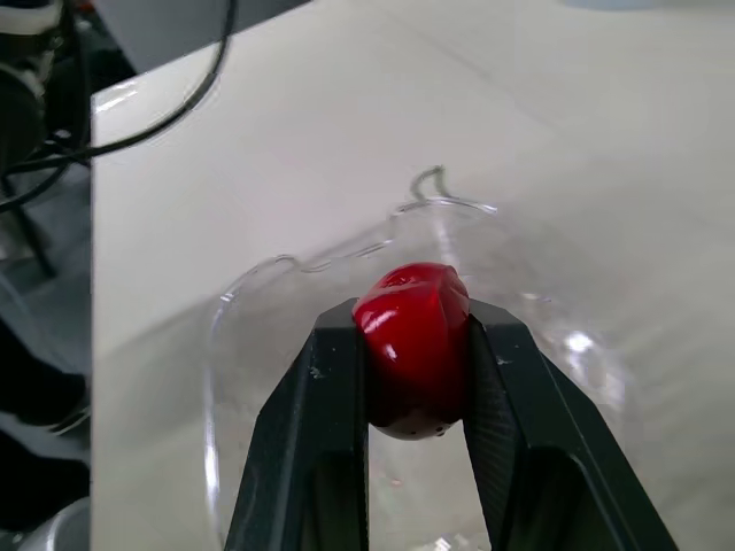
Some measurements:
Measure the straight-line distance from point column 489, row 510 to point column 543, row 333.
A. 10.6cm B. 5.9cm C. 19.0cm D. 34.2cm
C. 19.0cm
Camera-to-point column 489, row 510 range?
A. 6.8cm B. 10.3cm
A. 6.8cm
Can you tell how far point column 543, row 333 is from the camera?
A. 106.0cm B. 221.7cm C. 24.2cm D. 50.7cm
C. 24.2cm
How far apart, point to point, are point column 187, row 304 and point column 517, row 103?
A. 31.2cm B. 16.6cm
A. 31.2cm
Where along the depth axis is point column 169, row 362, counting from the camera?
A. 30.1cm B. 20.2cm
A. 30.1cm
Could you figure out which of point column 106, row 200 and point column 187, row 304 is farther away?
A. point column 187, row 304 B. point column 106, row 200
B. point column 106, row 200
